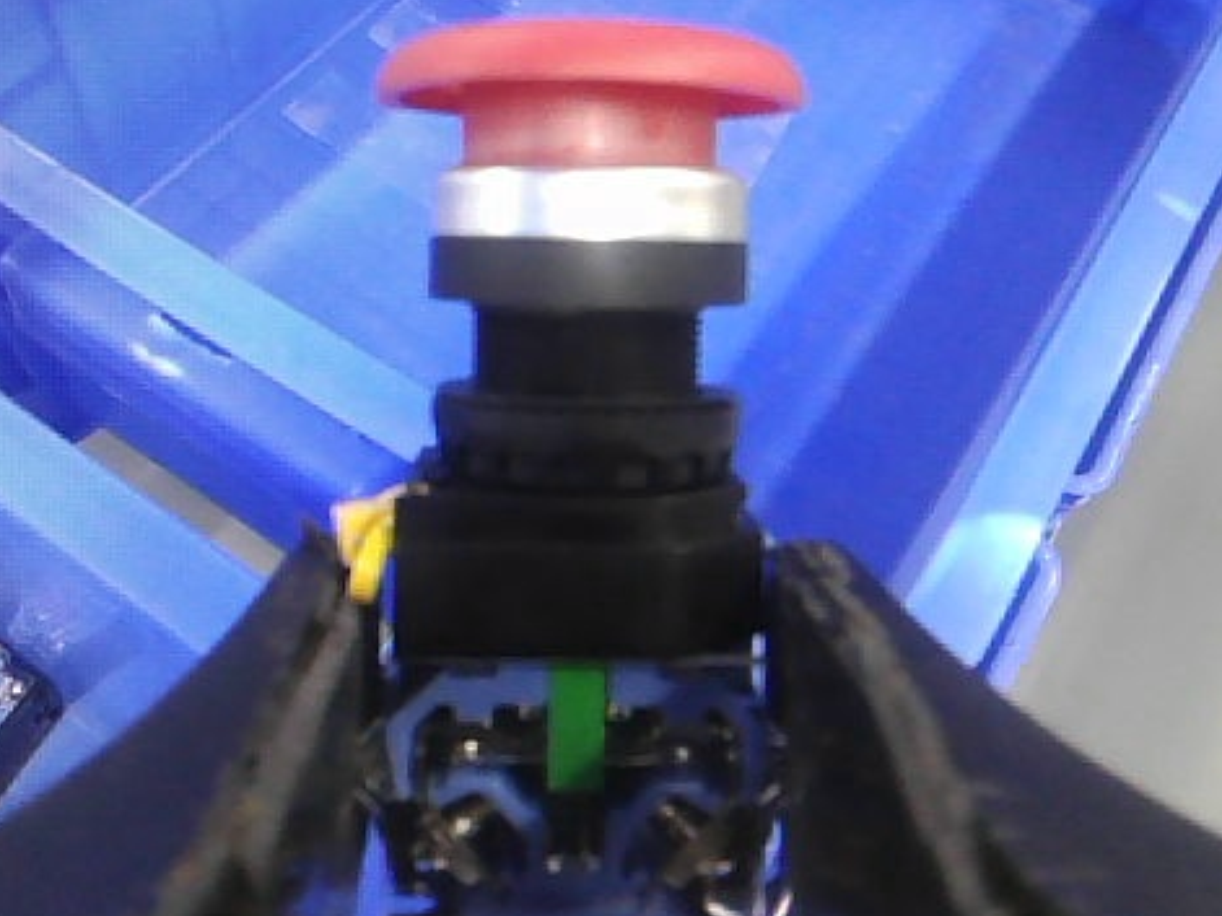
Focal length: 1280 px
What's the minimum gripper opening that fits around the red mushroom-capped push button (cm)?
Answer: Close to 1.2 cm.
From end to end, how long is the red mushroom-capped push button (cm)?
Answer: It's 3.7 cm long.
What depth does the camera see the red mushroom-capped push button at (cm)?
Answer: It's roughly 10.6 cm from the lens.
